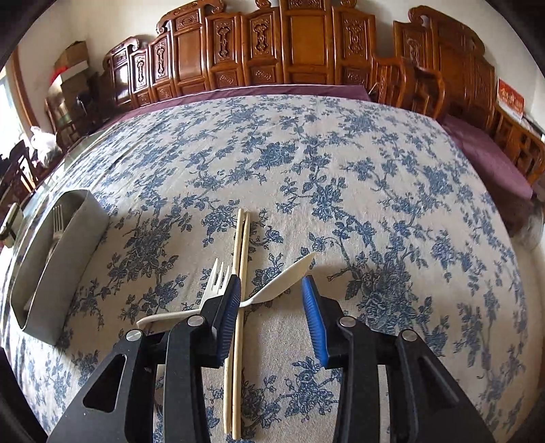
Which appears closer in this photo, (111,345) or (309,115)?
(111,345)

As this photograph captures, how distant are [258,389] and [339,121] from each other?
39.1cm

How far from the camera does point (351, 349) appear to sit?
0.06 metres

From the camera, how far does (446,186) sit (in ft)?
0.68

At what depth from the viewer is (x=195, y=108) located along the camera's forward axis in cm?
45.5

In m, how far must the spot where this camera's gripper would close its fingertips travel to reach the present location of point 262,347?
0.05

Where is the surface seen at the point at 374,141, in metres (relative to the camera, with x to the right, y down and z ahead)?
(0.161, -0.137, 0.277)

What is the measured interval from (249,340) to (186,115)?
1.660 feet

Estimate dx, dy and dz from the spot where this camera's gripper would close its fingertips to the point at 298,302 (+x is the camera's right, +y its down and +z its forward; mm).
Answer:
(19, 17, 19)

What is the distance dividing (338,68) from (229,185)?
1.01 meters

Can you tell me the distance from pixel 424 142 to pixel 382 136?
0.304ft

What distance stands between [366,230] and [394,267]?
44 millimetres

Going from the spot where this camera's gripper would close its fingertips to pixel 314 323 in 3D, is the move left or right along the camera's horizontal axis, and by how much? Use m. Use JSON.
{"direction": "right", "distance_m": 0.017}

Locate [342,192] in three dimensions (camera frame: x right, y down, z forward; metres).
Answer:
(0.076, -0.040, 0.213)

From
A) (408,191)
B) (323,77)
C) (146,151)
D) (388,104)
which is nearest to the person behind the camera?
(408,191)

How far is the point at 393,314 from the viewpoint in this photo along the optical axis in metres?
0.13

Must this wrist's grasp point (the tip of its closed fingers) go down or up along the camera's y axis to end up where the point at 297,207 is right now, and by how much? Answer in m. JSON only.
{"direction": "up", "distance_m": 0.059}

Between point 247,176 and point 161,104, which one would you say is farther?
point 161,104

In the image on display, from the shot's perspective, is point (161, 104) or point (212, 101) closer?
point (212, 101)

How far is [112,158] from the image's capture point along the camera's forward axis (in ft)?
1.17

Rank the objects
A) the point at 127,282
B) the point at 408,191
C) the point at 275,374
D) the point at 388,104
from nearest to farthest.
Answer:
the point at 275,374, the point at 127,282, the point at 408,191, the point at 388,104

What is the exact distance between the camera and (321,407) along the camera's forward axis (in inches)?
3.87

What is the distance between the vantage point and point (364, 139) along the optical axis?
0.28m

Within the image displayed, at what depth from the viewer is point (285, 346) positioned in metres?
0.13

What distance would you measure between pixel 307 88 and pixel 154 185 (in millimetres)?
864

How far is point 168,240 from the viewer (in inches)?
7.70

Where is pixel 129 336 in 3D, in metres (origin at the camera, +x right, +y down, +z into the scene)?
(-0.055, 0.042, 0.061)
